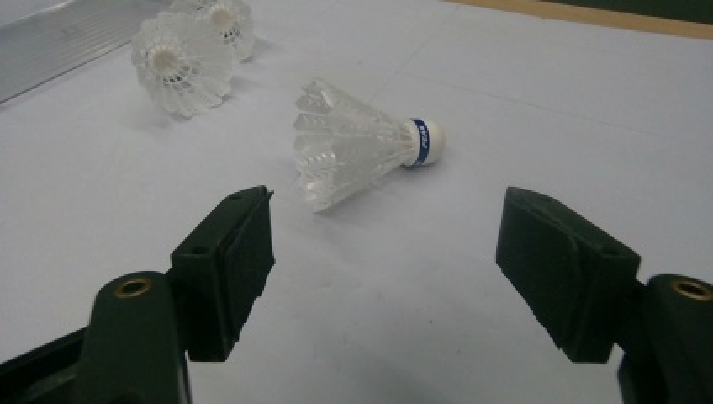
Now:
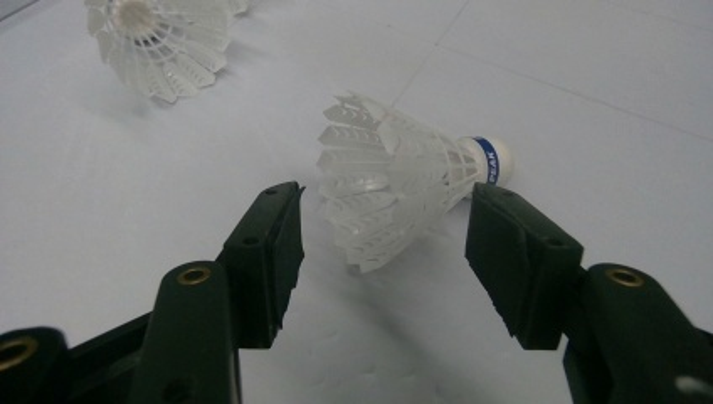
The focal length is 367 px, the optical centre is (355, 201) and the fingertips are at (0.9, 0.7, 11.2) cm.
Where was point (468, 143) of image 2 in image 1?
[407, 123]
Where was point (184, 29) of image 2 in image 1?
[200, 69]
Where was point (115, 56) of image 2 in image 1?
[148, 84]
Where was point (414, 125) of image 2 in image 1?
[362, 109]
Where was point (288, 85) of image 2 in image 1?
[278, 103]
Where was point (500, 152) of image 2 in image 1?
[431, 129]
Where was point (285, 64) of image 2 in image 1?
[276, 90]
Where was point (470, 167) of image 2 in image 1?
[406, 143]
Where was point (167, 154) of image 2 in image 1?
[181, 150]
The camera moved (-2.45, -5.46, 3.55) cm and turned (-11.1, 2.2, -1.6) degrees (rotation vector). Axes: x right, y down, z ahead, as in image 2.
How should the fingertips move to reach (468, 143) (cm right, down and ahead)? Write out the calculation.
In image 1: (407, 123)
Lens distortion: small
With the camera's turn undone = (407, 123) rotated by (11.1, -2.2, 1.6) degrees = (399, 47)
Disparity in y = 47 - 143 = -96 px
Pixels from centre = 47 - 201 = -154 px
Depth = (focal length · move down - pixels from centre · move ahead) / disparity = (367 · (-5.46) - (-154) · 3.55) / (-96) = (-2003.82 - (-546.7)) / (-96) = -1457.12 / (-96) = 15.2 cm
Right of the camera = (x - centre x) · depth / focal length = (468 - 355) · 15.2 / 367 = 4.7 cm
Down from the camera = (y - centre y) · depth / focal length = (143 - 201) · 15.2 / 367 = -2.4 cm
Offset = (right, down, depth) - fingertips = (4.7, -2.4, 15.2) - (0.9, 0.7, 11.2) = (3.8, -3.1, 4.0) cm
Between the fingers? no
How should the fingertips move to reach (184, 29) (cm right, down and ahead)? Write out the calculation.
In image 1: (200, 69)
Lens distortion: small
With the camera's turn undone = (200, 69) rotated by (11.1, -2.2, 1.6) degrees = (172, -27)
Disparity in y = -27 - 29 = -56 px
Pixels from centre = -27 - 201 = -228 px
Depth = (focal length · move down - pixels from centre · move ahead) / disparity = (367 · (-5.46) - (-228) · 3.55) / (-56) = (-2003.82 - (-809.4)) / (-56) = -1194.42 / (-56) = 21.3 cm
Right of the camera ≈ -10.0 cm
Down from the camera ≈ -10.1 cm
Offset = (right, down, depth) - fingertips = (-10.0, -10.1, 21.3) - (0.9, 0.7, 11.2) = (-10.9, -10.8, 10.1) cm
Between the fingers? no
